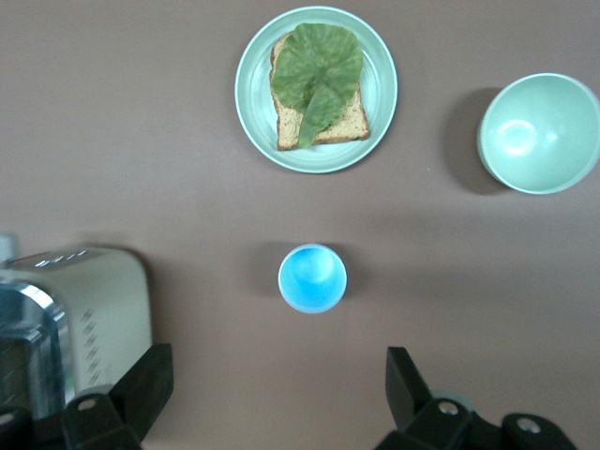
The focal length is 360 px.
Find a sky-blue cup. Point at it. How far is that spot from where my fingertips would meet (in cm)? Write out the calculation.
Where the fingertips would meet: at (280, 366), depth ≈ 16.4 cm
Sky-blue cup: at (313, 278), depth ≈ 48.7 cm
Ahead = object depth - fingertip depth = 48.7 - 16.4 = 32.3 cm
Right of the fingertips ≈ 2.4 cm
Down from the fingertips ≈ 0.4 cm
Distance = √(ahead² + right² + down²) = √(32.3² + 2.4² + 0.4²) = 32.4 cm
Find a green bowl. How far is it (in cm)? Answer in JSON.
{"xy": [538, 140], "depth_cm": 45.1}
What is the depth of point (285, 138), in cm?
45.2
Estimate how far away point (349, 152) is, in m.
0.47
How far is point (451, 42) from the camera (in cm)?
45.3
